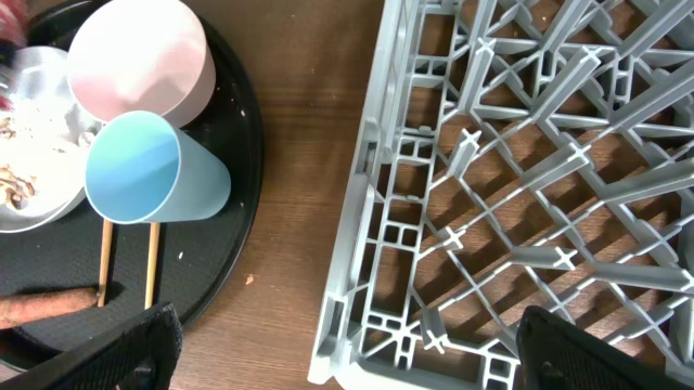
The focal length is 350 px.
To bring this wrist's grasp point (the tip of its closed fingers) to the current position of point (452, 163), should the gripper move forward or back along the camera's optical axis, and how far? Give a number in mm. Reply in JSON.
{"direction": "forward", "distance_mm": 128}

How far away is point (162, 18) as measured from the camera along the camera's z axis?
307 millimetres

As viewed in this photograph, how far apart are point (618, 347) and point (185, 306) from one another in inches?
12.81

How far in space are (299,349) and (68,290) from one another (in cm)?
21.2

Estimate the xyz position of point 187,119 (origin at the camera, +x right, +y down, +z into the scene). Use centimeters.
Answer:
(-13.5, -6.4, 30.2)

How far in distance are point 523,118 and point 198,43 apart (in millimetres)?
273

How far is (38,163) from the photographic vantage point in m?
0.347

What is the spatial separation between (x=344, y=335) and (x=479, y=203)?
0.129m

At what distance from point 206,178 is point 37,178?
219mm

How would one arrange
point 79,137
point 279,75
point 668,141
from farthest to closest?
point 79,137 → point 279,75 → point 668,141

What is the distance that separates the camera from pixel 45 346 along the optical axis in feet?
1.041

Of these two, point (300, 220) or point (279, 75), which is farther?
point (279, 75)

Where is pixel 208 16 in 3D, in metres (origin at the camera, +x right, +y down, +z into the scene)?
(-0.135, -0.177, 0.349)

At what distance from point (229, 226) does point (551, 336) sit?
0.266m

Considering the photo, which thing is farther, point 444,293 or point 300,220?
point 300,220

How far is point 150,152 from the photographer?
0.273 meters

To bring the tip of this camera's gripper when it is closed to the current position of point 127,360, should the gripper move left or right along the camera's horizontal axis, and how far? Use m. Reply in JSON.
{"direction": "left", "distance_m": 0.045}

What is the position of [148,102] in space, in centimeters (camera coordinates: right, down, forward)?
(-18.6, -8.7, 33.1)

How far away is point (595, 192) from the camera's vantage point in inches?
9.74

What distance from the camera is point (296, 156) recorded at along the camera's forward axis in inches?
12.00

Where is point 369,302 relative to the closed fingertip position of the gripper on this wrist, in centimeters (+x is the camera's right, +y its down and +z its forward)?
(1.9, 4.5, 16.2)

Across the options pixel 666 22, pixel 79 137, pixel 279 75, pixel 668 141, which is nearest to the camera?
pixel 666 22

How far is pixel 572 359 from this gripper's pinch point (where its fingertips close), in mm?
53

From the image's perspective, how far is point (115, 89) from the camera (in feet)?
1.056

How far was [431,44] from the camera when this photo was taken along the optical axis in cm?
29.2

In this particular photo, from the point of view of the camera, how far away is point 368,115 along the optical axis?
0.190 metres

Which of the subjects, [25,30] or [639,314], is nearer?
[639,314]
